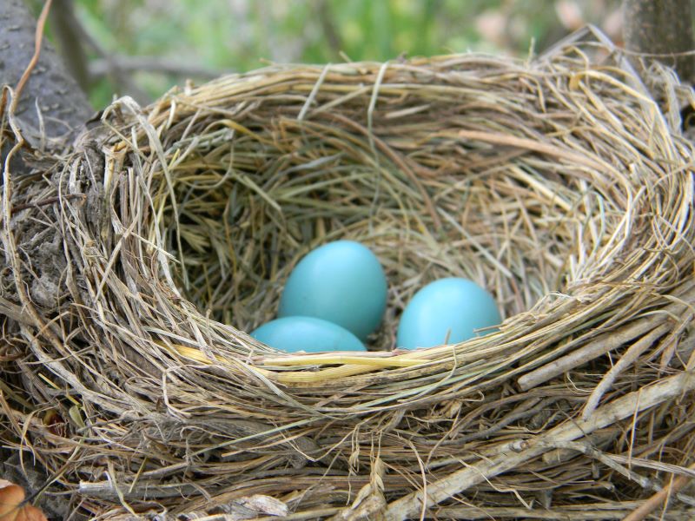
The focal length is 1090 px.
Query: Give me the range from the camera to the blue egg at pixel [307, 335].
Result: 0.251 m
Query: Guess the length of the blue egg at pixel [307, 335].
Result: 0.026 m
